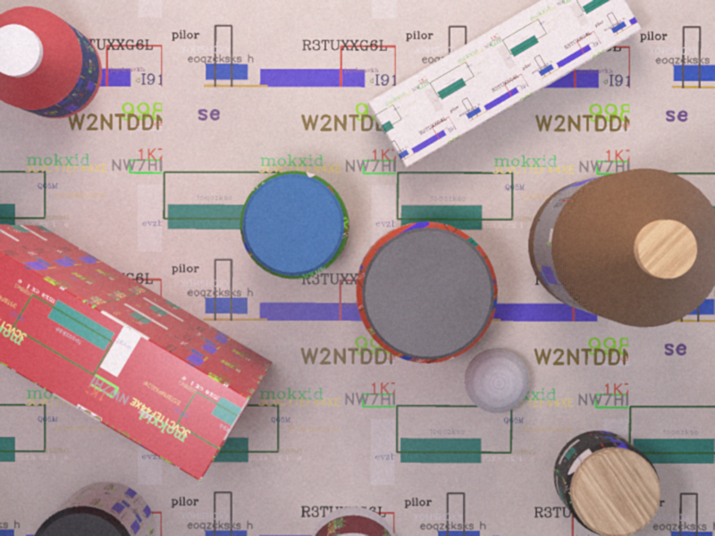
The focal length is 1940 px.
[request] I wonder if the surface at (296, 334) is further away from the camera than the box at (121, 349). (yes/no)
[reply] yes
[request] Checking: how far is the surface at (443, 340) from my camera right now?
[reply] 1.19 meters from the camera.
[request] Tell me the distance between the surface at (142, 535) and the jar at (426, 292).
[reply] That's roughly 0.24 meters.
